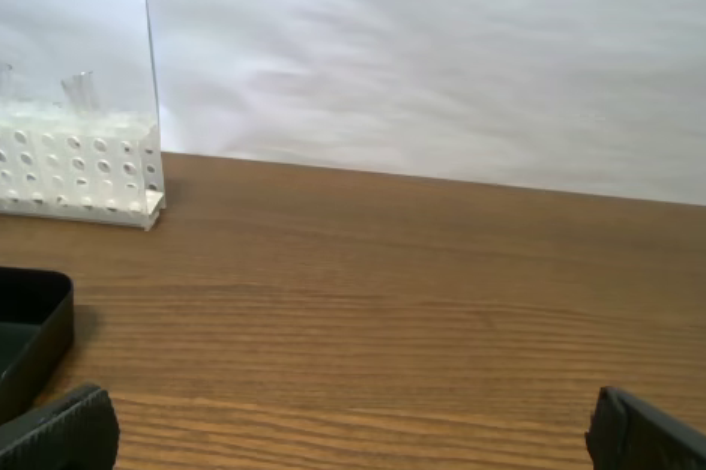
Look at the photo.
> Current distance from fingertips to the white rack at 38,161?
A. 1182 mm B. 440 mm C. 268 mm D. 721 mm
B
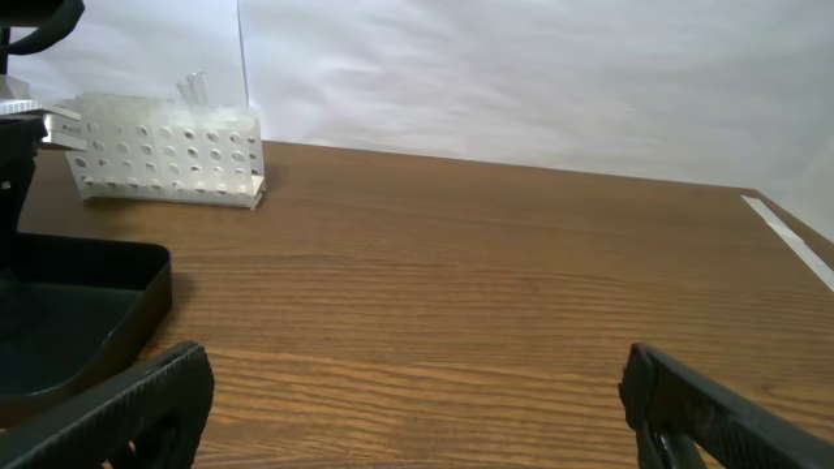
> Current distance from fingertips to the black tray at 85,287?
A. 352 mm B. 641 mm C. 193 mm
A
